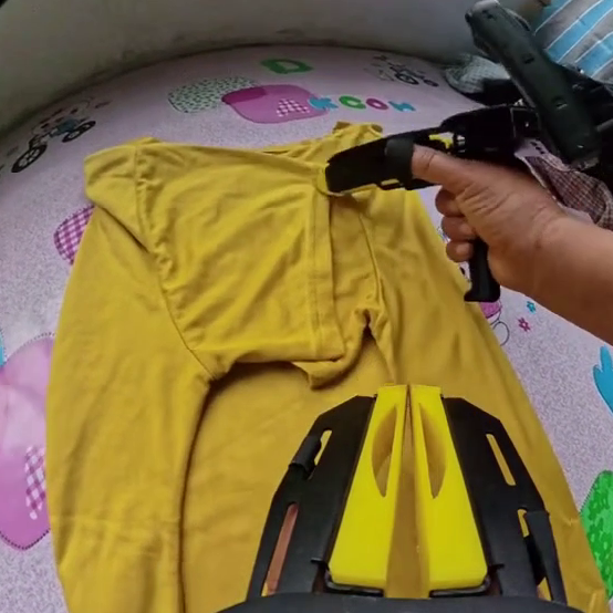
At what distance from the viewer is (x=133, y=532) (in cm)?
15.4

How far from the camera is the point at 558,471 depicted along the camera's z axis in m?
0.191

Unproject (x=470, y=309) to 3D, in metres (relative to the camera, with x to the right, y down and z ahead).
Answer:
(0.156, -0.003, 0.275)

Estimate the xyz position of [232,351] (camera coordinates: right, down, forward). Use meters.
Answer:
(-0.052, 0.029, 0.218)

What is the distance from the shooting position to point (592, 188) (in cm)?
43.5

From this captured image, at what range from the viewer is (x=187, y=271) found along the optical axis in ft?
0.825

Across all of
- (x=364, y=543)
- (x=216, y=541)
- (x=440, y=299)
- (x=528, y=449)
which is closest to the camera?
(x=364, y=543)

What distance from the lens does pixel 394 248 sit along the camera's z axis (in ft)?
0.990

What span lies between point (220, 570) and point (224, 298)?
0.192 metres

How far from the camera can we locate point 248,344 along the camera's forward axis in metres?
0.223

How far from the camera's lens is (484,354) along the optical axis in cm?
25.2

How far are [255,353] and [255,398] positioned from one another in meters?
0.032

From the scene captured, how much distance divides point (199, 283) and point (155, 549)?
0.190 metres

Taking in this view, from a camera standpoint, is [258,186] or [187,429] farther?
[258,186]

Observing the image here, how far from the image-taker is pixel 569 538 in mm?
155

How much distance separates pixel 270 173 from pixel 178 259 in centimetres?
13.8

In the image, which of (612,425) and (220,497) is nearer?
(220,497)

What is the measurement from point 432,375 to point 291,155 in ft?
0.929

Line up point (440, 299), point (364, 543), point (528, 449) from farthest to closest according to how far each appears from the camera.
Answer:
point (440, 299) > point (528, 449) > point (364, 543)

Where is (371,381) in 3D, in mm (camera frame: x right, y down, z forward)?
(49, 57, 232)

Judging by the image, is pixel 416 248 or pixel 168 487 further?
pixel 416 248

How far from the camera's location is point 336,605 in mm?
38

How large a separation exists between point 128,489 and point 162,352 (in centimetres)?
9.5
